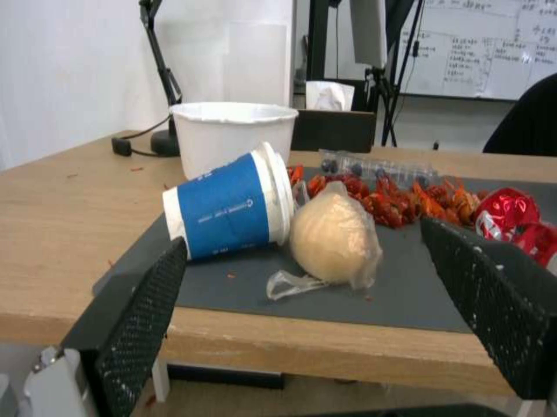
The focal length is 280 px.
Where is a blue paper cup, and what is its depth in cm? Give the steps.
Location: (235, 207)
Edges: (164, 212), (290, 189)
Size in the image = √((290 − 164)² + (212 − 189)²) = 128 px
Physical size ≈ 12.6 cm
Distance = focal length × physical size ÷ size in the image = 280 × 12.6 ÷ 128 = 27.6 cm
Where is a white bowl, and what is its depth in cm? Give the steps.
Location: (217, 132)
Edges: (178, 142), (293, 123)
Size in the image = √((293 − 178)² + (142 − 123)²) = 117 px
Physical size ≈ 18.8 cm
Distance = focal length × physical size ÷ size in the image = 280 × 18.8 ÷ 117 = 45.0 cm
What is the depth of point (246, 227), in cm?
28.5
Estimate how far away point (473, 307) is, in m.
0.088
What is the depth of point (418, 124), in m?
2.656
